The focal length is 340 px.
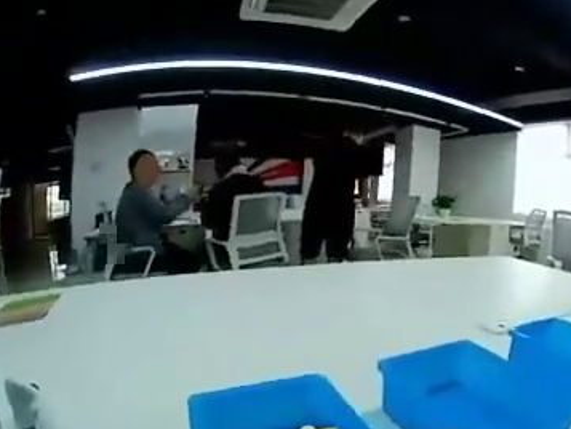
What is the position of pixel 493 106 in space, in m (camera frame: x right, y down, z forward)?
(2.922, -1.782, 4.175)

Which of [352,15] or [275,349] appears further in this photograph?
[352,15]

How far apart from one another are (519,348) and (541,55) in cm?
357.2

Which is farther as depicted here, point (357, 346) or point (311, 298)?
point (311, 298)

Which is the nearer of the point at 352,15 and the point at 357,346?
the point at 357,346

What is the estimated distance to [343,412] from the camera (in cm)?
22.6

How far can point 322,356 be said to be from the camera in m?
0.416

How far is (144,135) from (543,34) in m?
4.202

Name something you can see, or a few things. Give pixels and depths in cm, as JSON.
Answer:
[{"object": "white table", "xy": [323, 316], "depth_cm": 56.9}]

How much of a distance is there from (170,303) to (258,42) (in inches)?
123.23

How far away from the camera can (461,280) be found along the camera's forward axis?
781 mm

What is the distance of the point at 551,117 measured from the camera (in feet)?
12.674

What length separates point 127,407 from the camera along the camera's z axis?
0.301 m

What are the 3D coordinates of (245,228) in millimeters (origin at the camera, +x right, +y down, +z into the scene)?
(-290, 91, 2433)

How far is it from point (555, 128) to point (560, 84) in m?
1.375

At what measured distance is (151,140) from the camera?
12.224 ft

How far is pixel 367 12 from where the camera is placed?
8.087 ft

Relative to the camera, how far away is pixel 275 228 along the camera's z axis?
8.321 ft
